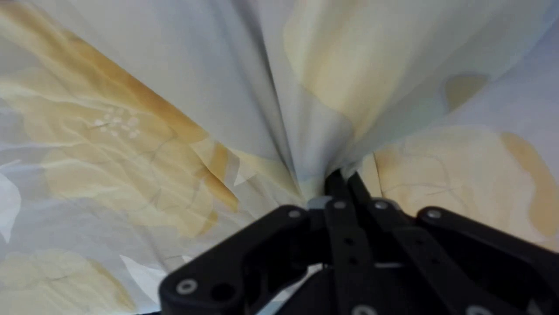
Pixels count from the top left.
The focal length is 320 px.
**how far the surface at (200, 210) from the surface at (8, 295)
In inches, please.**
23.7 in

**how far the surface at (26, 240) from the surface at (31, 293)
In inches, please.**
6.4 in

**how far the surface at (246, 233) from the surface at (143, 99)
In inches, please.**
17.7 in

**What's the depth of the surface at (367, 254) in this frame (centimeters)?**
9.2 cm

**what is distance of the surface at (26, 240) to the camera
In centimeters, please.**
68.1 cm

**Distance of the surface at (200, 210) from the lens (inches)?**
22.0 in

